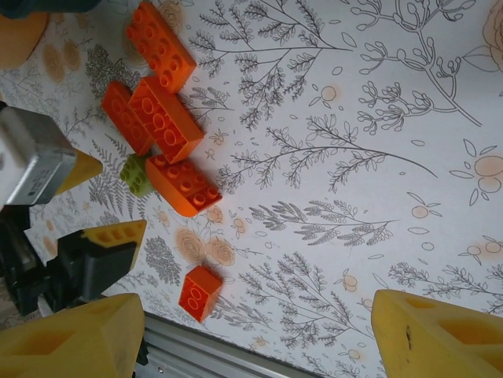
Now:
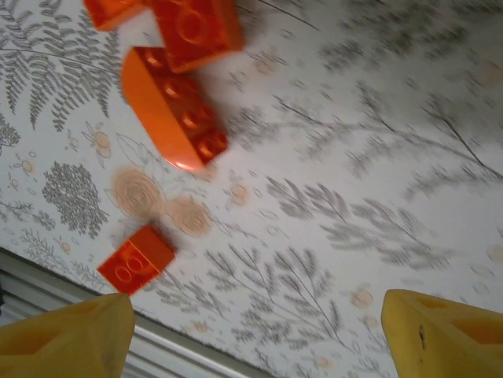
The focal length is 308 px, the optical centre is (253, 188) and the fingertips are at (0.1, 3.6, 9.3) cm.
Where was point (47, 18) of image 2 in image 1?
[123, 158]
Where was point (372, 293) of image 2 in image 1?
[354, 275]
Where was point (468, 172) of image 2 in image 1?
[358, 157]
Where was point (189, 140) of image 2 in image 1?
[186, 199]
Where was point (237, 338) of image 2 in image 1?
[287, 345]
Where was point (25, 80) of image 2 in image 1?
[122, 195]
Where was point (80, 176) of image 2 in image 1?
[160, 243]
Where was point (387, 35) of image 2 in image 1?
[267, 97]
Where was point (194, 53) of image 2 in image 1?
[176, 150]
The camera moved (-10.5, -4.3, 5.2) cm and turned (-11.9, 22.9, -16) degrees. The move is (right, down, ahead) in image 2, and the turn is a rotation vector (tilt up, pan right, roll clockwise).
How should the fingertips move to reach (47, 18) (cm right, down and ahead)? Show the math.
In image 1: (123, 158)
Lens distortion: small
With the camera's turn undone = (123, 158) rotated by (11.9, -22.9, 16) degrees = (-47, -2)
Disparity in x = -47 - 47 = -94 px
Pixels from centre = -47 - 253 = -300 px
Depth = (focal length * move right - pixels from centre * move ahead) / disparity = (308 * (-10.5) - (-300) * 5.2) / (-94) = (-3234 - (-1560)) / (-94) = -1674 / (-94) = 17.8 cm
Right of the camera ~ -12.1 cm
Down from the camera ~ -10.0 cm
Offset = (right, down, depth) - fingertips = (-12.1, -10.0, 17.8) - (0.1, 3.6, 9.3) = (-12.2, -13.6, 8.5) cm
If I closed now, would that point be between the fingertips? no
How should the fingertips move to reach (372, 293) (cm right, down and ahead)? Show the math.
In image 1: (354, 275)
Lens distortion: small
With the camera's turn undone = (354, 275) rotated by (11.9, -22.9, 16) degrees = (210, 213)
Disparity in x = 210 - 372 = -162 px
Pixels from centre = 210 - 253 = -43 px
Depth = (focal length * move right - pixels from centre * move ahead) / disparity = (308 * (-10.5) - (-43) * 5.2) / (-162) = (-3234 - (-223.6)) / (-162) = -3010.4 / (-162) = 18.6 cm
Right of the camera = (x - centre x) * depth / focal length = (372 - 253) * 18.6 / 308 = 7.2 cm
Down from the camera = (y - centre y) * depth / focal length = (293 - 188) * 18.6 / 308 = 6.3 cm
Offset = (right, down, depth) - fingertips = (7.2, 6.3, 18.6) - (0.1, 3.6, 9.3) = (7.1, 2.7, 9.3) cm
If I closed now, would that point be between the fingertips? no
